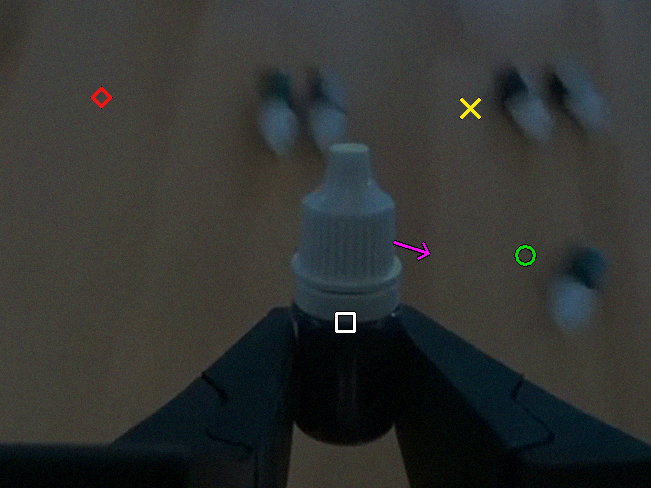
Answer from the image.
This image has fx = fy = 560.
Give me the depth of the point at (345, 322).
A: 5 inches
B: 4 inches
B: 4 inches
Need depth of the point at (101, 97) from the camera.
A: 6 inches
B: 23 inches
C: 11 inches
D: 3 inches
C: 11 inches
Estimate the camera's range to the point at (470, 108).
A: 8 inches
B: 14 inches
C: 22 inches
B: 14 inches
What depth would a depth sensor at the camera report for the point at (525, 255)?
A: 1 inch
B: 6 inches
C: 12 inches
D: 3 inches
C: 12 inches
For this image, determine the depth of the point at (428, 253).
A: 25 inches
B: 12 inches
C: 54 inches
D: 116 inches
B: 12 inches
